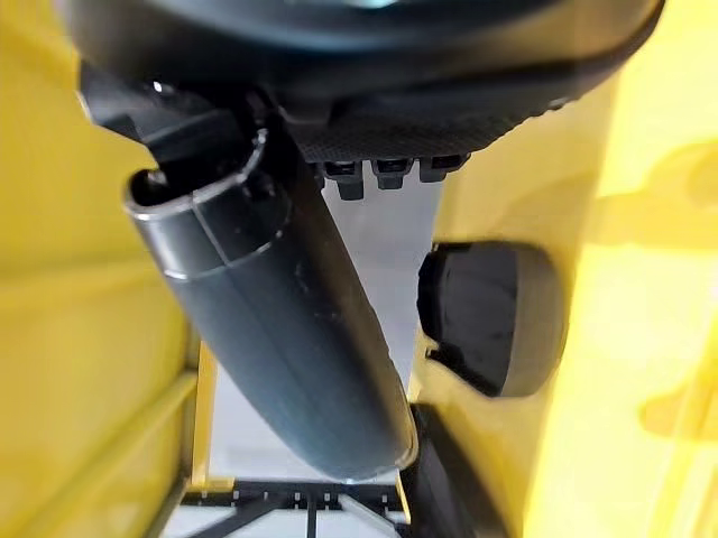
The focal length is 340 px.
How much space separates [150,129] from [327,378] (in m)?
0.048

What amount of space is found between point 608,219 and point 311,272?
253 millimetres

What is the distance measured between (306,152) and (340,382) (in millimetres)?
46

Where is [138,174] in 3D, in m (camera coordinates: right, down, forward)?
(-0.033, -0.016, 0.052)

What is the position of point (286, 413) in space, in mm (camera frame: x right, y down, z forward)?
(-13, 26, 64)

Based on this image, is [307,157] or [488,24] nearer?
[488,24]

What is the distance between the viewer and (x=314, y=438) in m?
0.068

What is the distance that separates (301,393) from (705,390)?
203 millimetres

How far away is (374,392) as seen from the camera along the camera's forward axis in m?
0.067

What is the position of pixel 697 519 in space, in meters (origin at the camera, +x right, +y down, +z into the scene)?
(0.161, 0.114, 0.153)

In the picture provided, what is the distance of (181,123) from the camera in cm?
4.8

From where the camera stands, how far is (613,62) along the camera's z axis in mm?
49

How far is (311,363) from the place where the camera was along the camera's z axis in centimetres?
5.9

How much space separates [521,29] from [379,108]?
0.069ft

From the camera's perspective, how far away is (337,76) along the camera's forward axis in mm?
47

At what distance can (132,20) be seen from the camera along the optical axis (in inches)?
1.56

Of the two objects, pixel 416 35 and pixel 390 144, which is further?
pixel 390 144

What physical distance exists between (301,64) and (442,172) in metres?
0.063

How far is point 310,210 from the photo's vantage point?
0.053 m

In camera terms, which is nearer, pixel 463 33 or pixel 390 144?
pixel 463 33

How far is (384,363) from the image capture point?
6.9 centimetres
